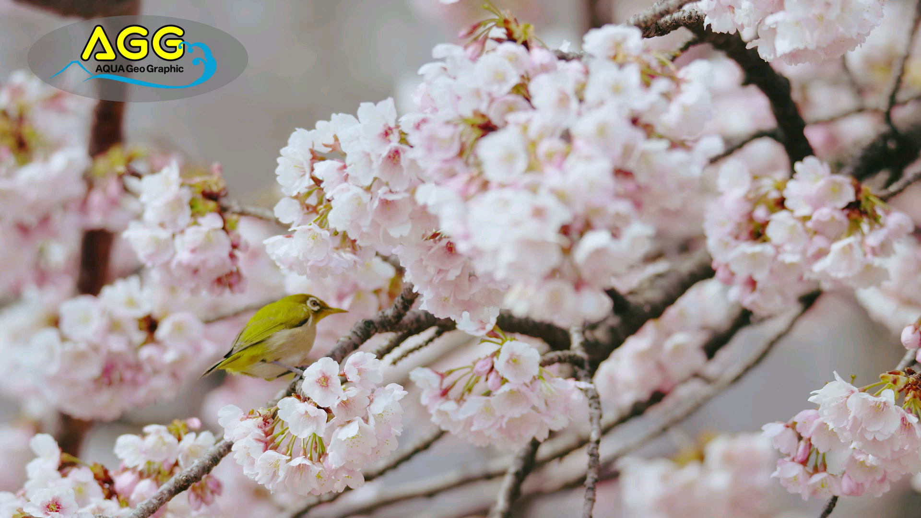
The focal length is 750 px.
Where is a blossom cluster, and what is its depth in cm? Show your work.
Location: (502, 175)
Edges: (266, 241), (708, 116)
Size in the image = sqrt((708 - 266)^2 + (241 - 116)^2) = 459 px
Actual size ≈ 31.0 cm
Depth = focal length * actual size / size in the image = 750 * 31.0 / 459 = 50.7 cm
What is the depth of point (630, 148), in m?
0.478
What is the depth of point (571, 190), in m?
0.457
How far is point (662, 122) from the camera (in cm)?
49.9
